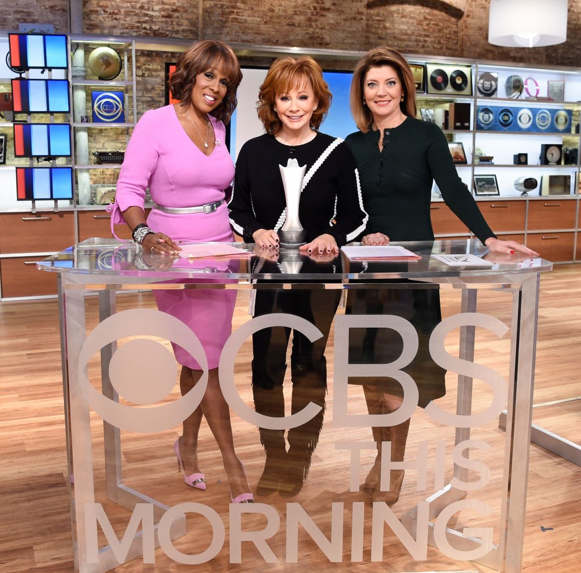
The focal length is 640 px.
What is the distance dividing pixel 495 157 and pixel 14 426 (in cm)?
604

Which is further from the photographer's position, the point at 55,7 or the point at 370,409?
the point at 55,7

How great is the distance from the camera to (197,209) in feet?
7.04

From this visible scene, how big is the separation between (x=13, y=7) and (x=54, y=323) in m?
3.03

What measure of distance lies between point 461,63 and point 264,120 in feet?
17.6

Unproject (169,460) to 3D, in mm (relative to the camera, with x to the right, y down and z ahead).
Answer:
(-329, 471, 1741)

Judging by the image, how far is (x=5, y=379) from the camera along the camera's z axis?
138 inches

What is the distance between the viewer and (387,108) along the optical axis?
209 centimetres

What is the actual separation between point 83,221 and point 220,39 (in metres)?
2.28

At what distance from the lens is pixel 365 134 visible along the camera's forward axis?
7.11ft

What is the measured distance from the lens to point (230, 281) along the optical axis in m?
1.58

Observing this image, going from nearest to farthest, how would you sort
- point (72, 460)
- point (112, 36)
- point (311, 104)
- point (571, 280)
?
point (72, 460) < point (311, 104) < point (112, 36) < point (571, 280)

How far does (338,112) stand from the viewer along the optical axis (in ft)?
21.8

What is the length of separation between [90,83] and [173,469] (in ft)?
14.8

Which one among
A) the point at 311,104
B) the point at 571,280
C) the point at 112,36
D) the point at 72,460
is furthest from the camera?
the point at 571,280

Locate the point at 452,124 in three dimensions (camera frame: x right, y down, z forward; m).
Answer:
(1.71, -1.70, 6.76)

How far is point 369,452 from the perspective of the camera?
173cm

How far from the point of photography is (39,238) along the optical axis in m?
5.39

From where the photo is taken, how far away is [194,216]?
2.14 m

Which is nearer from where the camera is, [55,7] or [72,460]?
[72,460]

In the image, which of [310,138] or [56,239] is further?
[56,239]

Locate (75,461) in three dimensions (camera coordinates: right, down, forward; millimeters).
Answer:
(-561, 455, 1673)

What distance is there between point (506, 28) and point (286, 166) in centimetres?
384
